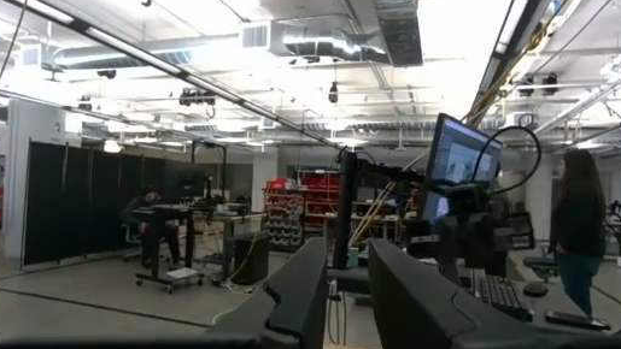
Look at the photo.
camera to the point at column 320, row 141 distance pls Close to 5.50m.
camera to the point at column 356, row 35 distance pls Close to 4.08m.
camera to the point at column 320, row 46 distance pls Close to 4.07m.
